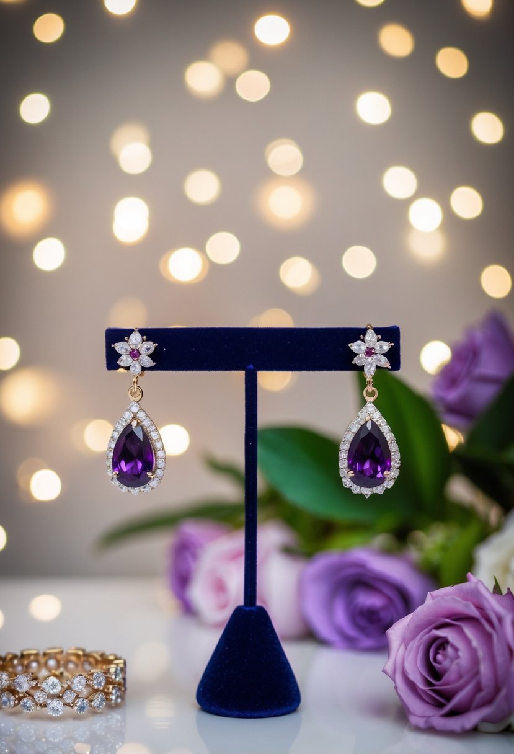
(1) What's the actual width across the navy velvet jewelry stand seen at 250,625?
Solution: About 2.7 inches, judging by the image.
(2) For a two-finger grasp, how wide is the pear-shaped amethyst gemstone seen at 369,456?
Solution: Close to 0.4 inches.
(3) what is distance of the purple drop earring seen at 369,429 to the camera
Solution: It's 11.3 inches away.
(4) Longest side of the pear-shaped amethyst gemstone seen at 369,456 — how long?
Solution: It's about 0.6 inches long.
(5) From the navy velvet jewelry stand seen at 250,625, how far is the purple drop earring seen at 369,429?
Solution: Estimated: 2.1 inches.
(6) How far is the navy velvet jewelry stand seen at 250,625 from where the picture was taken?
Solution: About 11.3 inches from the camera.
